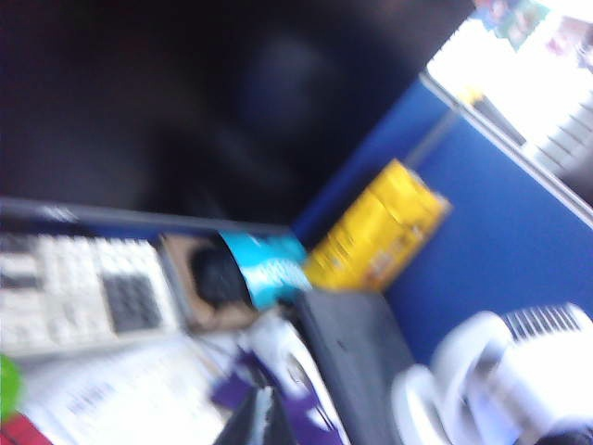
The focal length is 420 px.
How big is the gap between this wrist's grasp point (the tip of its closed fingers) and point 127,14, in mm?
270

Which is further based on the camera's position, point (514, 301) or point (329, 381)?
point (514, 301)

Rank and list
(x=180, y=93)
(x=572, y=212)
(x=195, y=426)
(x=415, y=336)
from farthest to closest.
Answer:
(x=415, y=336) > (x=572, y=212) > (x=195, y=426) > (x=180, y=93)

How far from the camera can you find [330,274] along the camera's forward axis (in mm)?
784

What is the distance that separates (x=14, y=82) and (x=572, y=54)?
7.268 ft

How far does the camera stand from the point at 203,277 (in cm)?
62.5

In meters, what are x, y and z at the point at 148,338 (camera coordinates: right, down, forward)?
(-0.187, 0.138, 0.507)

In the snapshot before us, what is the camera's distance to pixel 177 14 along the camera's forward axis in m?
0.289

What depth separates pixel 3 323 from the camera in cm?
40.2

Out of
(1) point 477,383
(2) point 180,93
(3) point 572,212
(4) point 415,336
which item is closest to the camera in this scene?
(2) point 180,93

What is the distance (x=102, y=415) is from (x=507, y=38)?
2328mm

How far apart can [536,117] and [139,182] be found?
6.657ft

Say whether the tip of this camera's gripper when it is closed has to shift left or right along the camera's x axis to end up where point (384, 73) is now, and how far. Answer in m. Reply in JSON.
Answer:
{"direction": "right", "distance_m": 0.095}

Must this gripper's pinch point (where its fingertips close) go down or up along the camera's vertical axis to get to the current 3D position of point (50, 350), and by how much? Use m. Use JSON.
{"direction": "down", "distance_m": 0.090}

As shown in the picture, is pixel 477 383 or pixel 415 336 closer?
pixel 477 383

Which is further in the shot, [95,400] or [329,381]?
[329,381]

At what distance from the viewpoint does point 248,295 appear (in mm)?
666

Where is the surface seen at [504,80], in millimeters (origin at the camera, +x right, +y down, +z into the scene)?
(974, -700, 2061)

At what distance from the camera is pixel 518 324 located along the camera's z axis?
1.817 feet

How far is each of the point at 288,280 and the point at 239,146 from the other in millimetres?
347

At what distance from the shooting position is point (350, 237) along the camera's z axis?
769 millimetres

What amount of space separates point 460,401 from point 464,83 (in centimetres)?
60.3

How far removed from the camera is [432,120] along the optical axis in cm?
82.3

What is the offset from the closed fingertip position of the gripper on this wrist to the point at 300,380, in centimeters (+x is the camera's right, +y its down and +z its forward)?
(0.4, 16.7, 45.5)

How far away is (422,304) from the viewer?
81.6cm

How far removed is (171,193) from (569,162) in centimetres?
86.7

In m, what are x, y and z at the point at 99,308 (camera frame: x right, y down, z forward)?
(-0.233, 0.096, 0.482)
